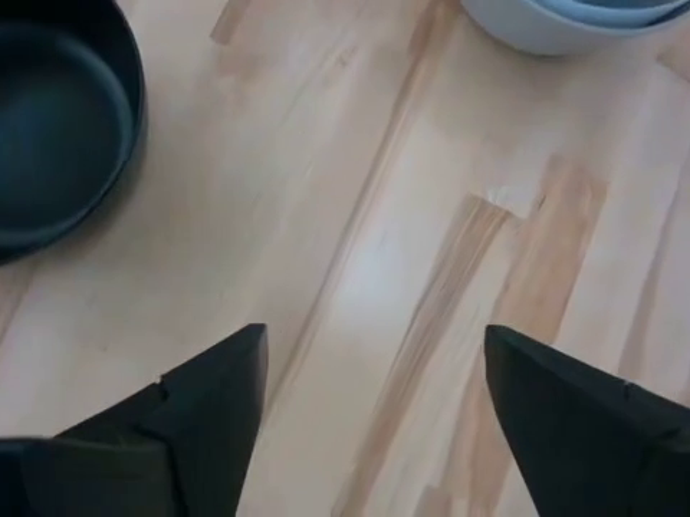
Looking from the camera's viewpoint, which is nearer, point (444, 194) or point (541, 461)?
point (541, 461)

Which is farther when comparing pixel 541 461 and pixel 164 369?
pixel 164 369

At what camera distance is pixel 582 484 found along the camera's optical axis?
0.071m

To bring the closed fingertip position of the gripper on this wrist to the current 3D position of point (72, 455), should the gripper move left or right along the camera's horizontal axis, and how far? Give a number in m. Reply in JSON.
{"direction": "left", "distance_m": 0.031}

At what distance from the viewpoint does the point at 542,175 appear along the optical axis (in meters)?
0.336

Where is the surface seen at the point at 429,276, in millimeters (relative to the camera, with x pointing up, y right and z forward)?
(-12, 55, 307)

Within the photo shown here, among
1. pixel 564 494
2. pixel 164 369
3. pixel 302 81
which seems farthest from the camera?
pixel 302 81

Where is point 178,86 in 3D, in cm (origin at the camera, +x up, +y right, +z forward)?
(11.1, -10.7, 29.8)

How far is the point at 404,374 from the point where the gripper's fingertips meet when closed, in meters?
0.193

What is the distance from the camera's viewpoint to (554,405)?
0.255 feet

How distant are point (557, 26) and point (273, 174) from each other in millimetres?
181

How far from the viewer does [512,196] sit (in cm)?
32.9

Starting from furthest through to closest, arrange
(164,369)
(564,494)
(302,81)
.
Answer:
(302,81)
(164,369)
(564,494)

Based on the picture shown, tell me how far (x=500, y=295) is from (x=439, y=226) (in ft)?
0.204

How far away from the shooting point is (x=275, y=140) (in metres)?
0.305

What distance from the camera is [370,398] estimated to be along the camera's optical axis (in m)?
0.287

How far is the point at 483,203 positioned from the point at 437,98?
81mm

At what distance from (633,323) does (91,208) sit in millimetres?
346

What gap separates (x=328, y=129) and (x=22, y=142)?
185mm

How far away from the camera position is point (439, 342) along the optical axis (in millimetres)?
301

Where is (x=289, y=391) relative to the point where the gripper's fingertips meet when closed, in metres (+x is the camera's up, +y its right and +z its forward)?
(-0.060, -0.041, 0.170)

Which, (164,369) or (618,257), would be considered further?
(618,257)

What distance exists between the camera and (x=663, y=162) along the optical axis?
35.7 cm

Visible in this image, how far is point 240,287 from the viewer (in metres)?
0.284

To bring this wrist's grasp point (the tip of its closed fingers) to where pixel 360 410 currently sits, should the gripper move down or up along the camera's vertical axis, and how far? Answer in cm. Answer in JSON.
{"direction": "down", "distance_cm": 7.3}

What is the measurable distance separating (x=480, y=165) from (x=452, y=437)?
0.601 feet

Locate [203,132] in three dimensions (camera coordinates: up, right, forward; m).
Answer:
(0.080, -0.091, 0.297)
